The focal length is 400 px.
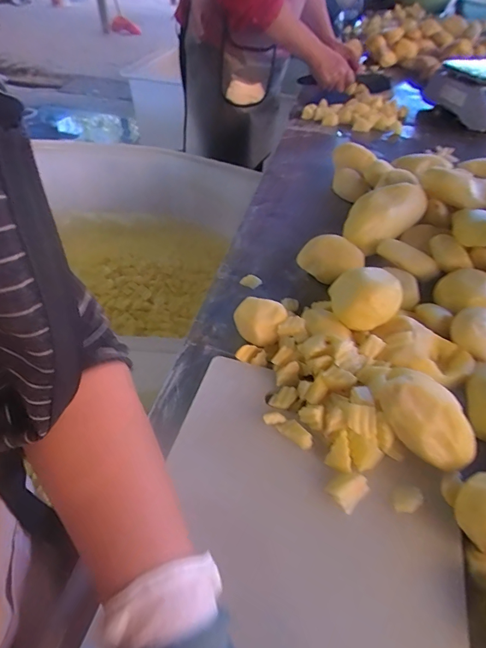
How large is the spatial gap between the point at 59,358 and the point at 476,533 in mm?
325

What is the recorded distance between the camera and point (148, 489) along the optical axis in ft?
0.766

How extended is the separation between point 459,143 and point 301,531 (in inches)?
34.15

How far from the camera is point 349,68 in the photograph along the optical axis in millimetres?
1057

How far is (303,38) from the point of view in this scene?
3.305ft

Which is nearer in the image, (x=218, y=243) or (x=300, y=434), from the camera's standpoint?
(x=300, y=434)

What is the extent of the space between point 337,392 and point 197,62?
1.038 meters

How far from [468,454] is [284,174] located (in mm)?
582

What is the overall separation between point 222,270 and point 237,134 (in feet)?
2.519

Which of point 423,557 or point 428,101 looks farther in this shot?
point 428,101

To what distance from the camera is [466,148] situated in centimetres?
80.8

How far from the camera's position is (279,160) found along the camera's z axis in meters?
0.827

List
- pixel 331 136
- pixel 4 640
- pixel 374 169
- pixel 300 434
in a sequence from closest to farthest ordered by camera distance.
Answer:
pixel 4 640
pixel 300 434
pixel 374 169
pixel 331 136

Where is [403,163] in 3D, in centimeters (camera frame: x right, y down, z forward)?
(28.0, -27.9, 69.2)

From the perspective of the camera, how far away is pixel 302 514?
13.04 inches

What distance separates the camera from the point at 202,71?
106.0cm

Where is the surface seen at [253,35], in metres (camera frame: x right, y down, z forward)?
(0.024, -0.684, 0.943)

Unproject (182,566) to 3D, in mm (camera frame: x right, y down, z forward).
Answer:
(-33, 130, 214)

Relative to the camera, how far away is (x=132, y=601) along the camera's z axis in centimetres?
20.1

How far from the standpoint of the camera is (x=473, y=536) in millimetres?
309

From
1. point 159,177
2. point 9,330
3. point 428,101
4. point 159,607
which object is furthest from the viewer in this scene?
point 159,177

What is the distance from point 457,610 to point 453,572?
25 mm

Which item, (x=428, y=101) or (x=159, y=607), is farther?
(x=428, y=101)
